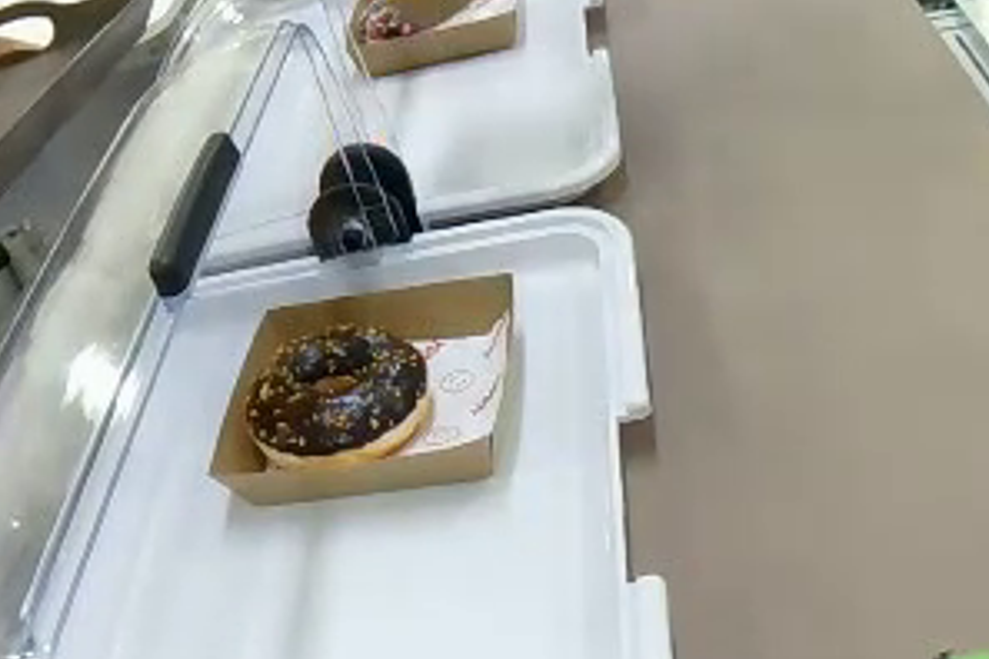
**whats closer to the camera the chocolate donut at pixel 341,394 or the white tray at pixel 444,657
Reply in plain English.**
Pretty sure it's the white tray.

